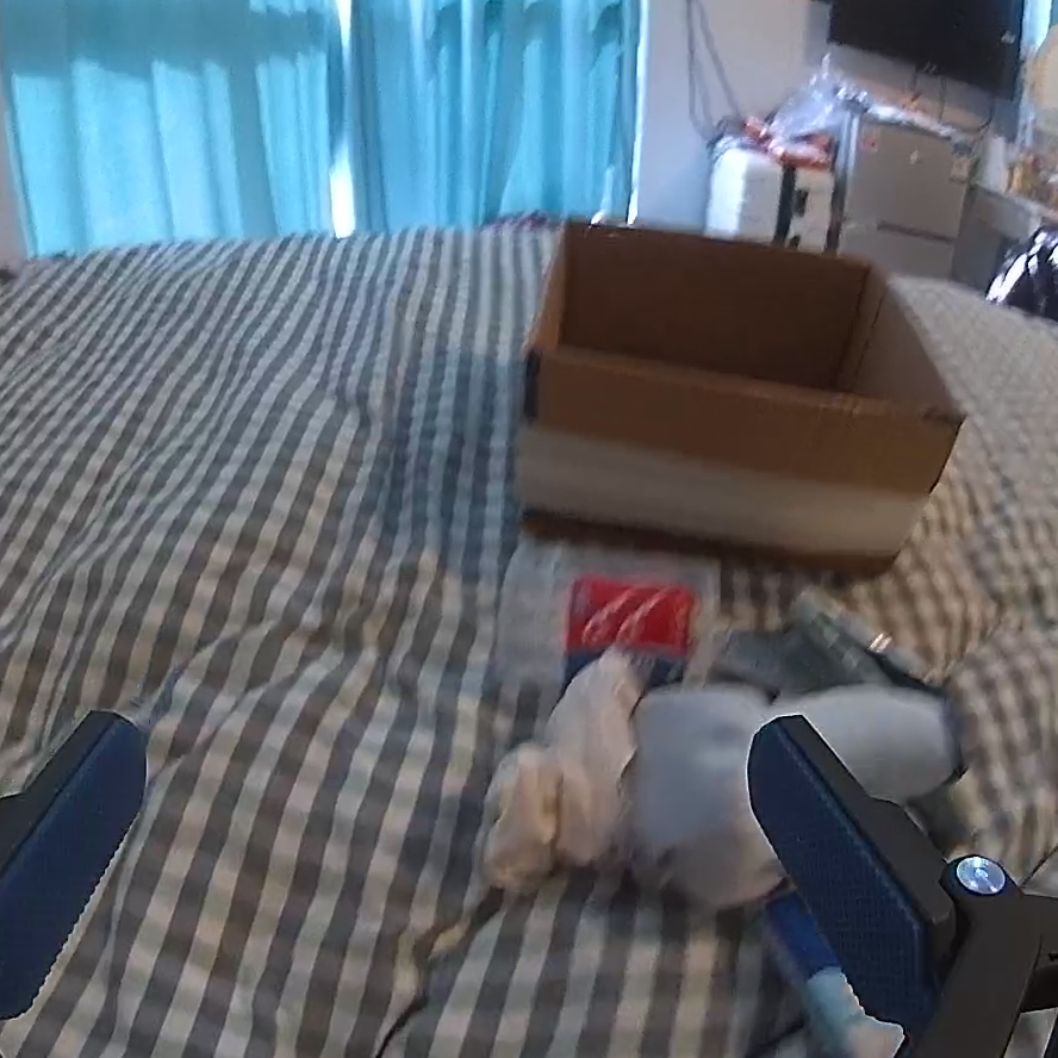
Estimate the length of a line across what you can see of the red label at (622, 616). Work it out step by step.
Physical size ~ 4.9 cm
Edges: (568, 613), (692, 620)
Size in the image = sqrt((692 - 568)**2 + (620 - 613)**2) = 124 px
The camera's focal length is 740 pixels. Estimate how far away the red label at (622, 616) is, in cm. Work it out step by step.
Depth = focal length * physical size / size in the image = 740 * 4.9 / 124 = 29.2 cm
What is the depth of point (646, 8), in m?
1.72
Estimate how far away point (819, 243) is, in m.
1.66
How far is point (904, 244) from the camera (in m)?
1.64
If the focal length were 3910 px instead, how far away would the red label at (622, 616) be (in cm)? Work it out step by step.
Depth = focal length * physical size / size in the image = 3910 * 4.9 / 124 = 154.5 cm
